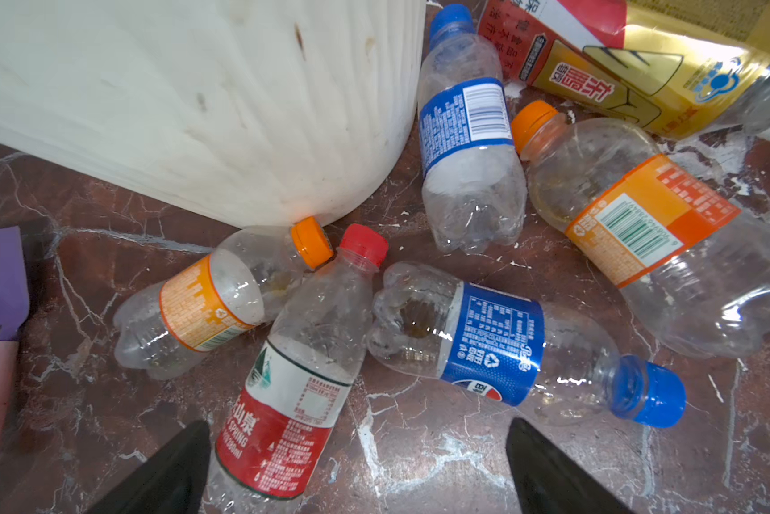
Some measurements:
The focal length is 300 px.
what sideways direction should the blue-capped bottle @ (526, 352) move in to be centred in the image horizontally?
left

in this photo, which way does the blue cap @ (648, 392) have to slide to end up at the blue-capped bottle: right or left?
left

